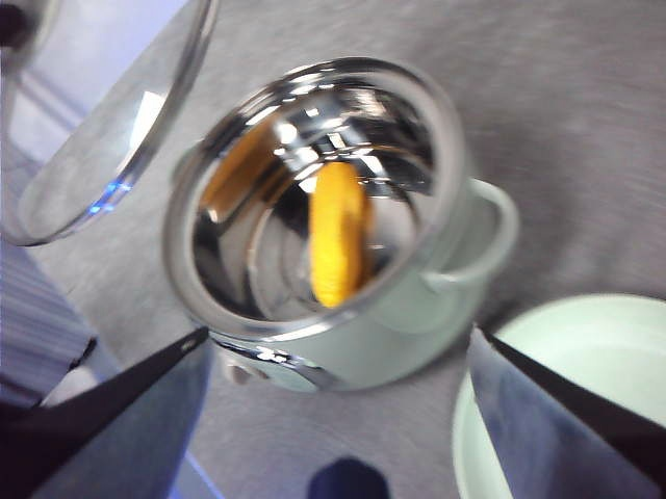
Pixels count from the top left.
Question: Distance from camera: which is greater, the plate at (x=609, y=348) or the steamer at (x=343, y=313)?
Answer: The plate.

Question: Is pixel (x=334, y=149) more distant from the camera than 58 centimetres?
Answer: No.

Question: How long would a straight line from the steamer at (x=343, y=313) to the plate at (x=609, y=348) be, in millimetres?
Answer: Approximately 189 millimetres.

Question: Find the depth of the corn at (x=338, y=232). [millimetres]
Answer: Approximately 365 millimetres.

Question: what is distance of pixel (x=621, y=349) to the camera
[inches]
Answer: Approximately 12.5 inches.

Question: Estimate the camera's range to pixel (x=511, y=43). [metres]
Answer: Approximately 0.500 metres.

